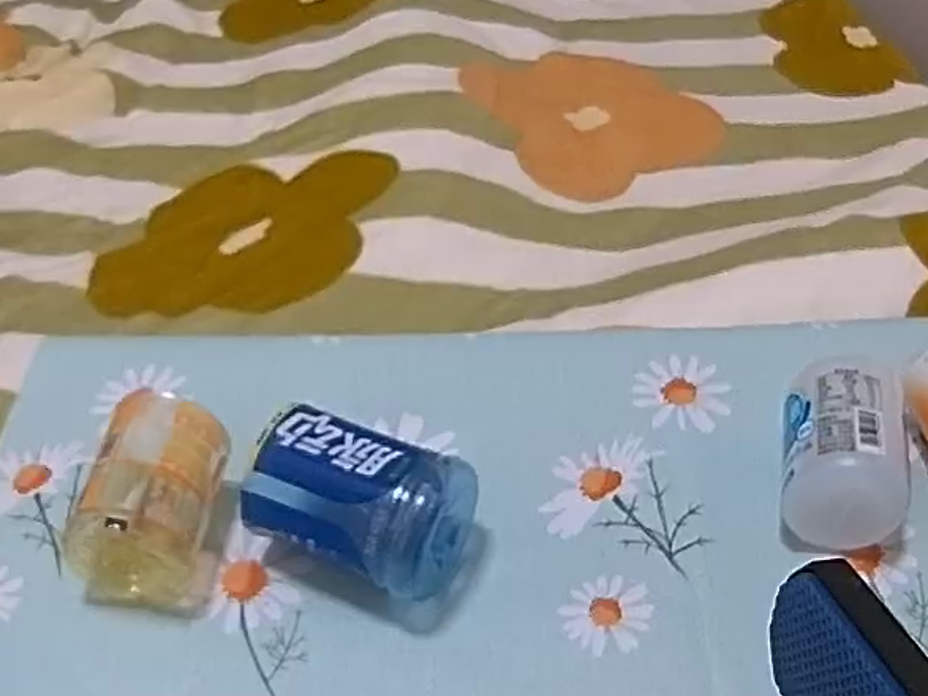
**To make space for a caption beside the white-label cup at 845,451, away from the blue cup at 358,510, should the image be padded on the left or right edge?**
Right.

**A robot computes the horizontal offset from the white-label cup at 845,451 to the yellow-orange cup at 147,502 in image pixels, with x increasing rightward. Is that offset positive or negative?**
Negative.

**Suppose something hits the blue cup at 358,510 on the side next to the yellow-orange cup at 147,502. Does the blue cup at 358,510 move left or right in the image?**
Right.

